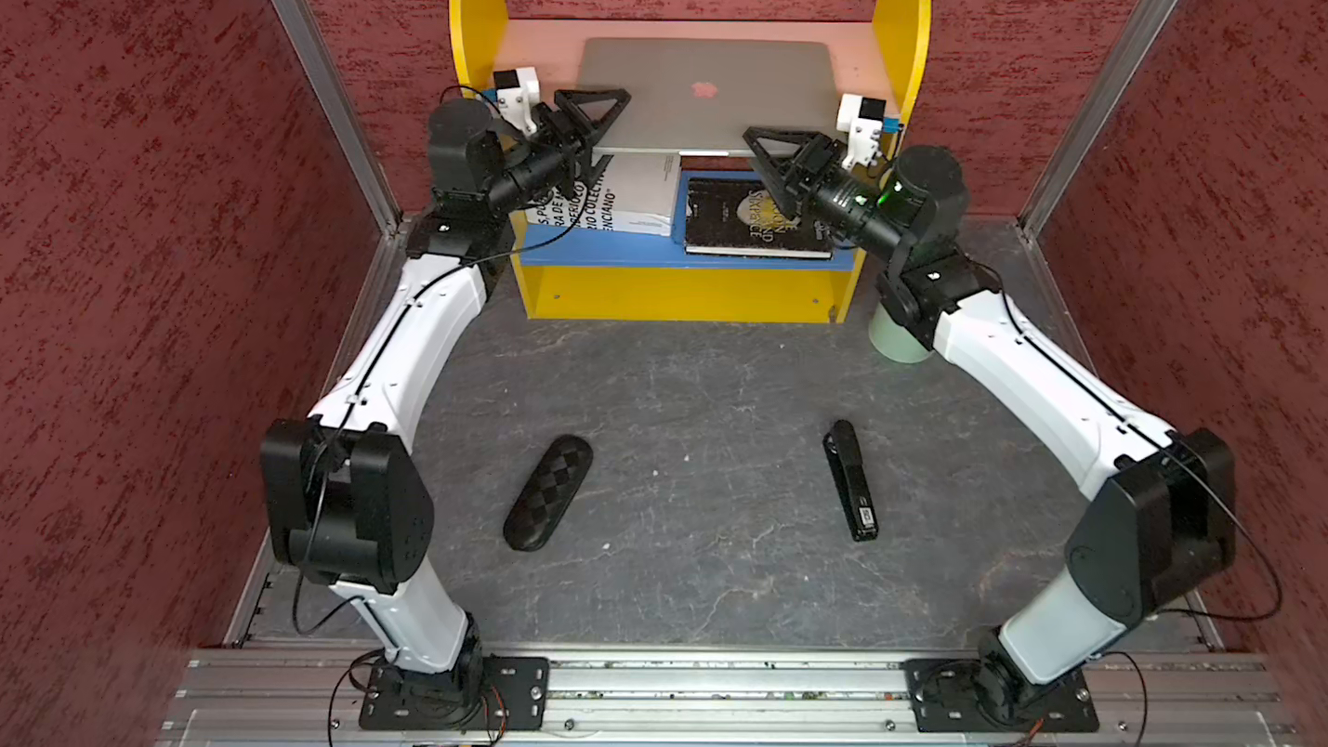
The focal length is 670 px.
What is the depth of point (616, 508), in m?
0.897
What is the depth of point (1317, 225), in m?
0.715
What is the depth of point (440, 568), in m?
0.847
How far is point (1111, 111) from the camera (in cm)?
105.4
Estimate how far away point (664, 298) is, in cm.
109.8
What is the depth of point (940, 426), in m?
0.972
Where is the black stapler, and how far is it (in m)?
(842, 441), 0.901 m
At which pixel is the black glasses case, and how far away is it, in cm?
(553, 486), 87.5 cm
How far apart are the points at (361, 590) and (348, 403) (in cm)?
14.9
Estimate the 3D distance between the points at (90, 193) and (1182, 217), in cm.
126.3
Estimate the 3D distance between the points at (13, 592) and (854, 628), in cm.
82.0
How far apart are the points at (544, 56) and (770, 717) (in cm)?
81.9
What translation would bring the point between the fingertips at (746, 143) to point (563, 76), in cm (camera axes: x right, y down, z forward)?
-21.2, -10.1, 9.7
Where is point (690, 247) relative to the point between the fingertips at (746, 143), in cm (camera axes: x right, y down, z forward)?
-5.6, 9.9, 25.9
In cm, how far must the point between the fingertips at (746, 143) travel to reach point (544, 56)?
30.5
